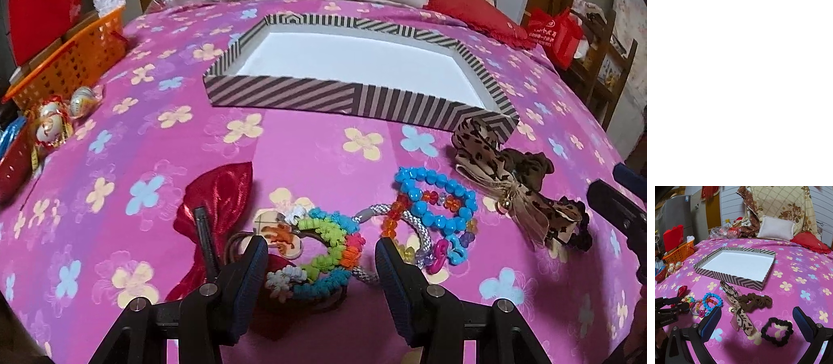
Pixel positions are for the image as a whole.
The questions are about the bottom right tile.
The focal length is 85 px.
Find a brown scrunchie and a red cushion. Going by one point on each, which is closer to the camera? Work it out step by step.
Brown scrunchie: pixel (756, 300), depth: about 18.3 cm
Red cushion: pixel (811, 242), depth: about 56.3 cm
Depths: 18.3 < 56.3
Closer to the camera: brown scrunchie
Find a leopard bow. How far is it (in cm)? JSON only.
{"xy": [740, 309], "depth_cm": 17.1}
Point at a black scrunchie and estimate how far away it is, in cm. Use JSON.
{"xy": [776, 331], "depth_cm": 15.7}
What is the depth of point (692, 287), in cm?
26.1
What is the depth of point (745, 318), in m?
0.151
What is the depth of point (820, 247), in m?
0.508
